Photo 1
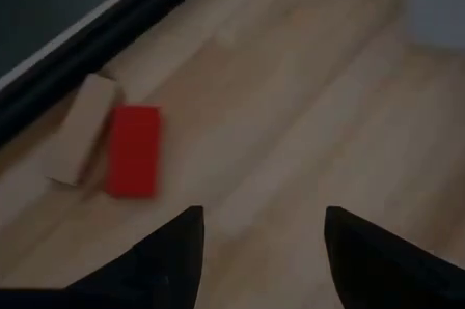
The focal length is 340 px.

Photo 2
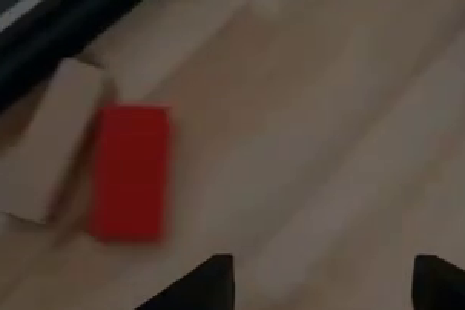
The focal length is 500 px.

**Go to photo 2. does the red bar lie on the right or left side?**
Left

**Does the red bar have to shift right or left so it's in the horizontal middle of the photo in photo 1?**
Right

